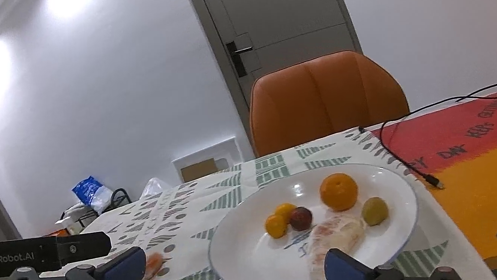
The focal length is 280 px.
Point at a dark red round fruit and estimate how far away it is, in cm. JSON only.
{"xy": [301, 218], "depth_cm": 28.6}
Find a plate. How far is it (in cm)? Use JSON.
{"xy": [259, 265], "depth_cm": 26.6}
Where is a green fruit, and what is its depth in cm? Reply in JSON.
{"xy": [374, 211], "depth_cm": 24.0}
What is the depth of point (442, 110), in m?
0.446
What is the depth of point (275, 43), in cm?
154.0
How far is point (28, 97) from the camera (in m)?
1.783
